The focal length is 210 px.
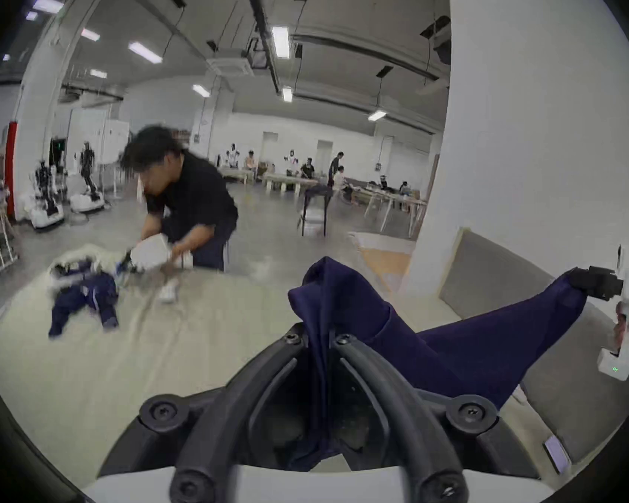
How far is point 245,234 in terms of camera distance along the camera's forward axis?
110.97 inches

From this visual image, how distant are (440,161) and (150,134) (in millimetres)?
1590

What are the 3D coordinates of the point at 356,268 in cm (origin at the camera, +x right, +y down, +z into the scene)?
(46.9, 19.4, 233.5)

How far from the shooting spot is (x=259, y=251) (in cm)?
239.0

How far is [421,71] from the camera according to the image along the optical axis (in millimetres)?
3080

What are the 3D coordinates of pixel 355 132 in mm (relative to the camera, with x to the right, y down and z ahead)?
(1461, -4272, 6744)

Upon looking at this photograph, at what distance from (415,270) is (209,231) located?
1.317 m

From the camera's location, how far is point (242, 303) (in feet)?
2.328

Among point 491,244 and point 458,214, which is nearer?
point 491,244

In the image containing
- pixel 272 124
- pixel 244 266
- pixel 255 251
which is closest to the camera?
pixel 244 266

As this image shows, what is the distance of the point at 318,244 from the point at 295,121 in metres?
5.845

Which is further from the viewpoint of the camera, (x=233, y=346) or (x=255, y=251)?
(x=255, y=251)

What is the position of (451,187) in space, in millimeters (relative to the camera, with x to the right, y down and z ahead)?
(827, -379, 1068)

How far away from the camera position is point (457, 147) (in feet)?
3.250

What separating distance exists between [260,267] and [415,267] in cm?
141.0

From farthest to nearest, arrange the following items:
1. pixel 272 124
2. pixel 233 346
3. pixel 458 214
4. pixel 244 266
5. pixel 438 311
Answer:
pixel 272 124, pixel 244 266, pixel 458 214, pixel 438 311, pixel 233 346

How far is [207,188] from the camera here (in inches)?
34.17

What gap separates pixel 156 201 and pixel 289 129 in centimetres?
710.0

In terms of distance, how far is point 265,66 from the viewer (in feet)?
13.562

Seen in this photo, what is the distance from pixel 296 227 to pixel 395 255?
65.97 inches

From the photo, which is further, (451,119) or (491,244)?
(451,119)

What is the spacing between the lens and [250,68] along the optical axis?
379.1cm

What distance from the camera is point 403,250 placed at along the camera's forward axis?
10.620 ft
